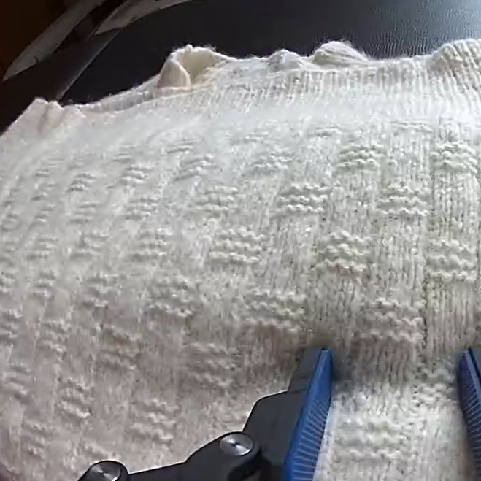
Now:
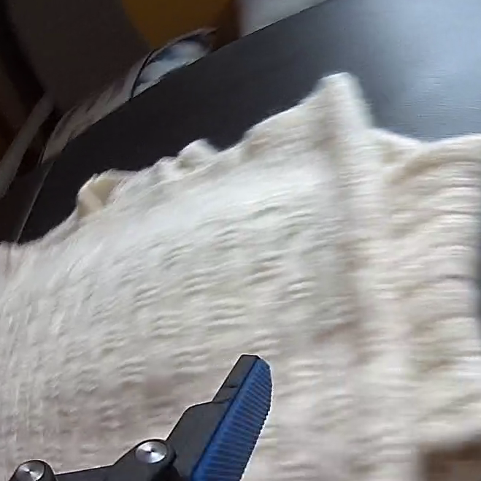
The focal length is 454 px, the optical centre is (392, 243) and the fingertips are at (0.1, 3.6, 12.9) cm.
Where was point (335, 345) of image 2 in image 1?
out of view
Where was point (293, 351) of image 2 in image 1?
out of view
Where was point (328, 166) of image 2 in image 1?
out of view
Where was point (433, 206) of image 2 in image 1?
out of view
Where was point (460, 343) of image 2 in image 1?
out of view
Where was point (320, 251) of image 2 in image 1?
out of view
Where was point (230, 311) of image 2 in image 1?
[453, 257]
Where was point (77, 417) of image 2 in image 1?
[140, 351]
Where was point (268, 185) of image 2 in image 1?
out of view
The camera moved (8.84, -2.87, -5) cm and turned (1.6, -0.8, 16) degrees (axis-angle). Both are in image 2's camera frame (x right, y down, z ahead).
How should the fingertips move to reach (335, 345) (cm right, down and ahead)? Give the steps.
Same point in image 1: out of view, so can't triangulate
Depth ≈ 15.2 cm
Right of the camera = (x − centre x) × depth ÷ focal length = (335 − 392) × 15.2 ÷ 454 = -1.9 cm
Down from the camera = (y − centre y) × depth ÷ focal length = (345 − 243) × 15.2 ÷ 454 = 3.4 cm
Offset = (right, down, depth) − fingertips = (-1.9, 3.4, 15.2) − (0.1, 3.6, 12.9) = (-2.0, -0.2, 2.3) cm
Between the fingers? no
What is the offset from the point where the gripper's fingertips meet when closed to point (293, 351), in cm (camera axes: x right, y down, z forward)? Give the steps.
Same point in image 1: out of view, so can't triangulate
Depth ≈ 15.6 cm
Right of the camera = (x − centre x) × depth ÷ focal length = (293 − 392) × 15.6 ÷ 454 = -3.4 cm
Down from the camera = (y − centre y) × depth ÷ focal length = (351 − 243) × 15.6 ÷ 454 = 3.7 cm
Offset = (right, down, depth) − fingertips = (-3.4, 3.7, 15.6) − (0.1, 3.6, 12.9) = (-3.5, 0.1, 2.7) cm
Between the fingers? no
